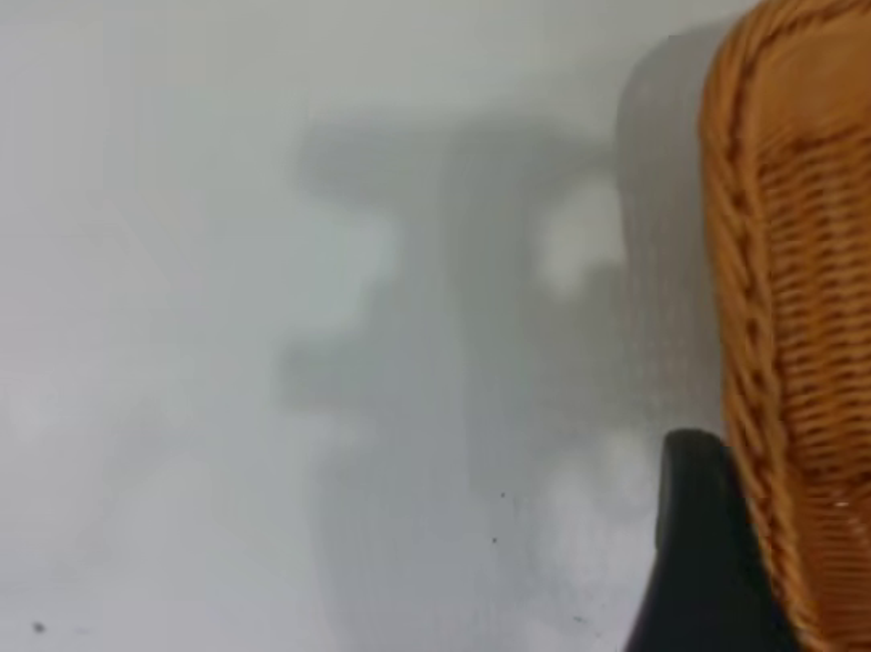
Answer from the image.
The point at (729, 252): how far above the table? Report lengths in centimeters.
9.1 cm.
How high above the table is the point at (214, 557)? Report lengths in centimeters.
0.0 cm.
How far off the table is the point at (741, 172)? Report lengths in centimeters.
9.6 cm.
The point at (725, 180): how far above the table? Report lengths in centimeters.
9.4 cm.
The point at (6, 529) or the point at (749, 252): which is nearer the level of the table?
The point at (6, 529).
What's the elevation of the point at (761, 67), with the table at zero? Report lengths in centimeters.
9.6 cm.
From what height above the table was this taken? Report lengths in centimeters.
36.0 cm.
